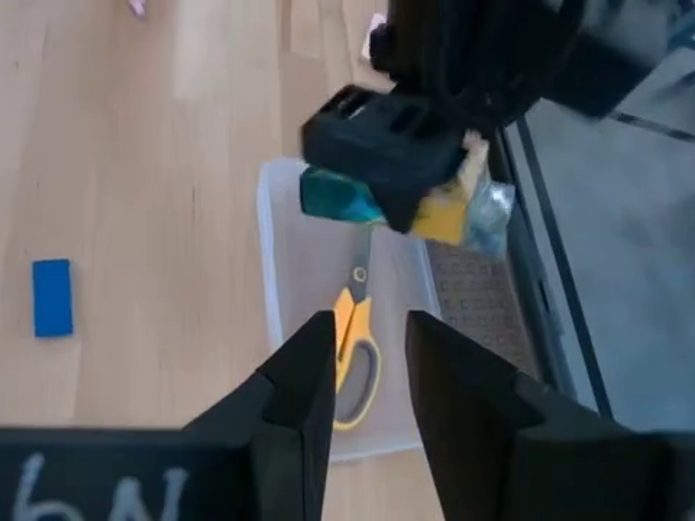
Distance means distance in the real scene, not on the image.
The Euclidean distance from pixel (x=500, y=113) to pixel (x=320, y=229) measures 230 millimetres.
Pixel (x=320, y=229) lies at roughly 390 millimetres from the camera.
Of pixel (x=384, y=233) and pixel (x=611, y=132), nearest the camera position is pixel (x=384, y=233).
